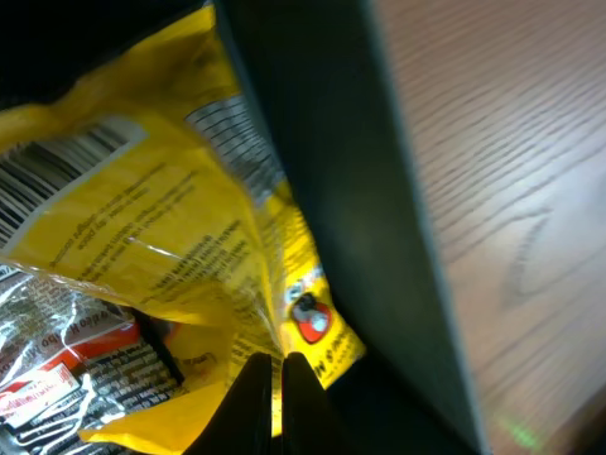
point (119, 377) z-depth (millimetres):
138
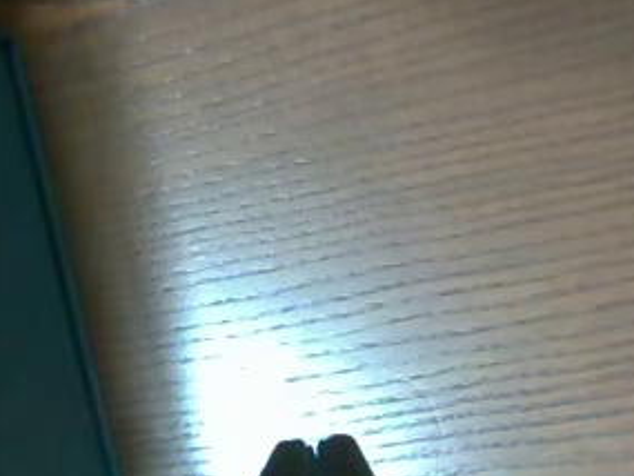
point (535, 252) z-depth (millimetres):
191
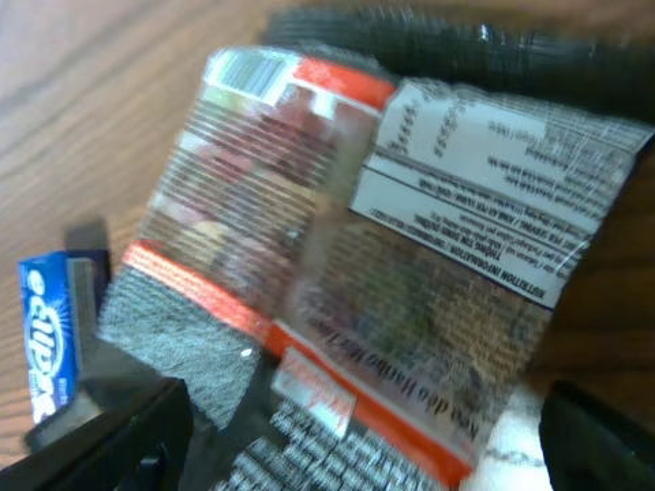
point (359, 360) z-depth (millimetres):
99
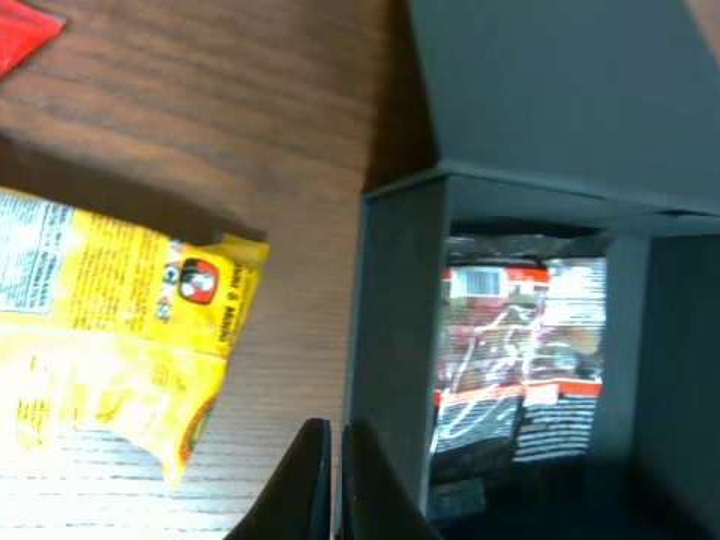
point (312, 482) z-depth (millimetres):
67
